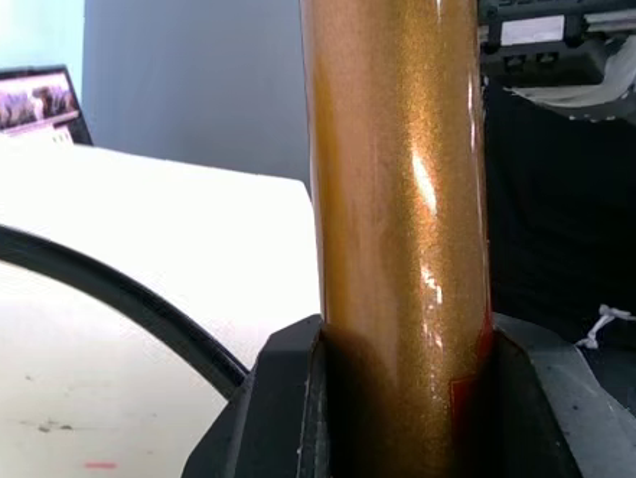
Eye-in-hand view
### I'd like the distance from the camera to the surface at (589,438).
59 millimetres

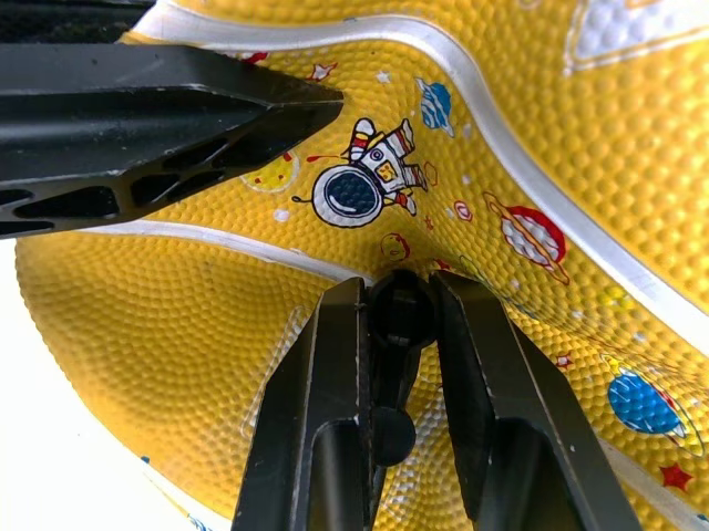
### I'd like the distance from the camera to the surface at (511,371).
66 millimetres

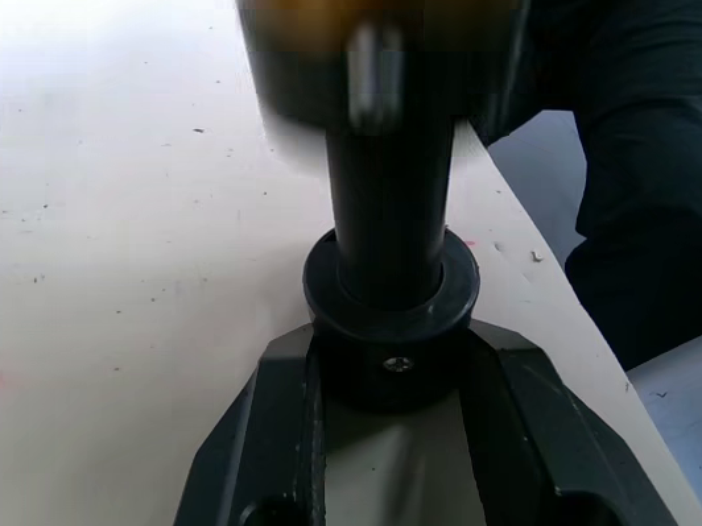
### I'd like the distance from the camera to the surface at (347,463).
89 millimetres

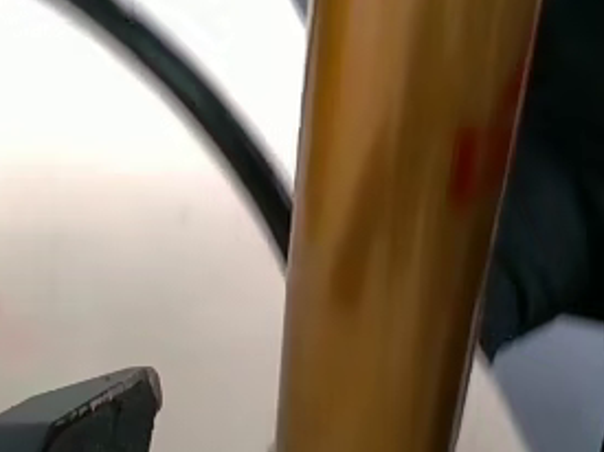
### I'd like the distance from the camera to the surface at (359,317).
109 millimetres

